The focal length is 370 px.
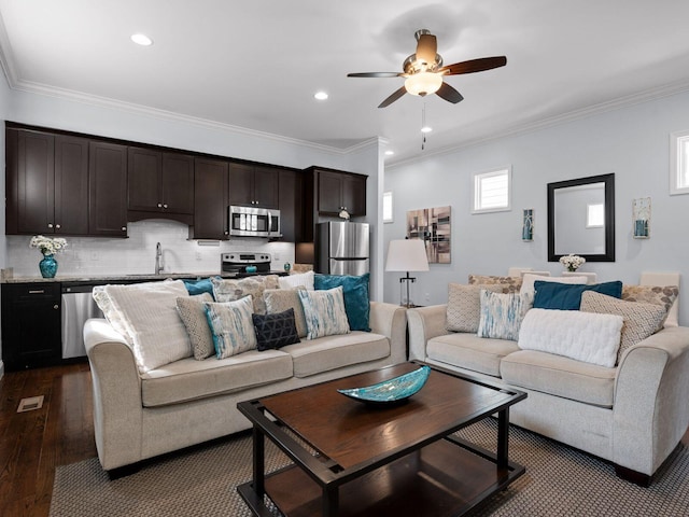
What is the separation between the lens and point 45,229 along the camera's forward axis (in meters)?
3.88

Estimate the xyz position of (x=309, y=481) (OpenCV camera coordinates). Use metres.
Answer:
(-0.15, 0.97, 1.63)

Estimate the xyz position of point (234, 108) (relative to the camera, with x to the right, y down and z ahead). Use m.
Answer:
(-1.34, -1.83, 4.54)

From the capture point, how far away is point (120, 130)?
4.43 m

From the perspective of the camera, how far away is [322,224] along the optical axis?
5.43 m

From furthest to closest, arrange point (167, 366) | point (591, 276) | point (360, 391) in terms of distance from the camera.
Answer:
point (591, 276), point (167, 366), point (360, 391)

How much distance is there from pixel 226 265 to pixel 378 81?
3.00 metres

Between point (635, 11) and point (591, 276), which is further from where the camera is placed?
point (591, 276)

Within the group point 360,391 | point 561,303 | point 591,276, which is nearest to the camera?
point 360,391

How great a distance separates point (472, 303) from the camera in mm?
3037

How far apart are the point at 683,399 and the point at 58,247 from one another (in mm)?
5229

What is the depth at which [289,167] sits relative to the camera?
5617 mm

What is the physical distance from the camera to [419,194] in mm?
6812

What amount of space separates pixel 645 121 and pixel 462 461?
4.41 meters

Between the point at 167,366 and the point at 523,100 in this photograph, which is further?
the point at 523,100

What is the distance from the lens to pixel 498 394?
174 centimetres

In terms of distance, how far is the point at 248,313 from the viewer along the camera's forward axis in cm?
252

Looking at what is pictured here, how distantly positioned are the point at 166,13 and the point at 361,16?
4.74ft

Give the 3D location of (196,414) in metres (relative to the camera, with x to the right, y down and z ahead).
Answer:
(-0.82, 0.86, 2.06)

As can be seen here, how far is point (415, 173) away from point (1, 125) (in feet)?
18.6

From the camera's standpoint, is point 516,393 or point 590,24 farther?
point 590,24

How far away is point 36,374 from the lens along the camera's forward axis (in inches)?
137

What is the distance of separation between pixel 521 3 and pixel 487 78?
3.58ft
